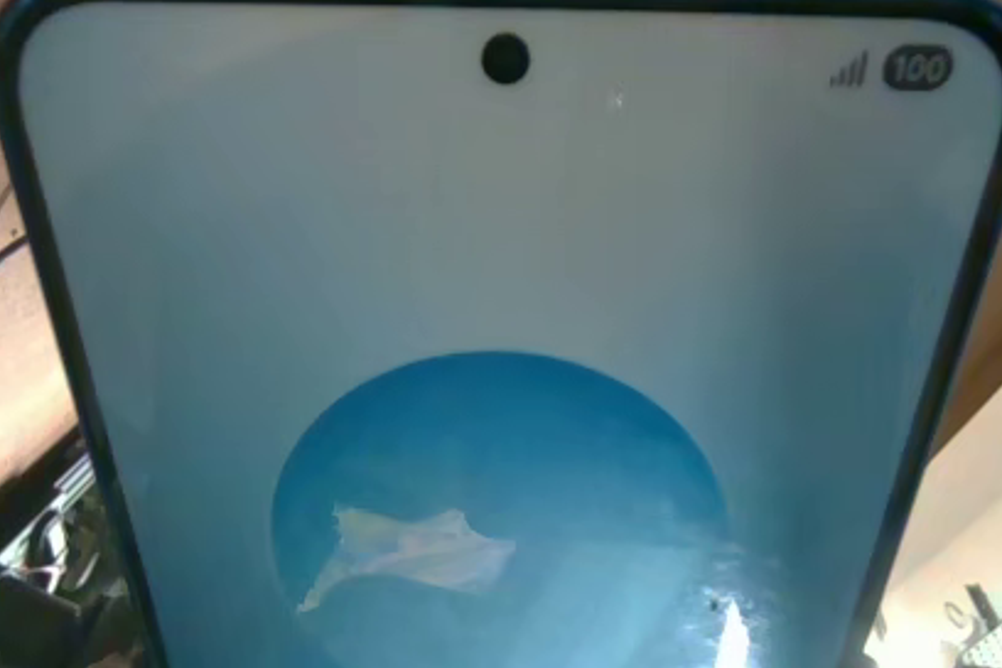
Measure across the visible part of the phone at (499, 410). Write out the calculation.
Real span ≈ 7.7 cm
Endpoints: (76, 404), (933, 417)
Apparent span = √((933 - 76)² + (417 - 404)²) = 857 px
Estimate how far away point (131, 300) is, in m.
0.068
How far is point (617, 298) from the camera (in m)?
0.067
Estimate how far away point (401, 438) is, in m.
0.074
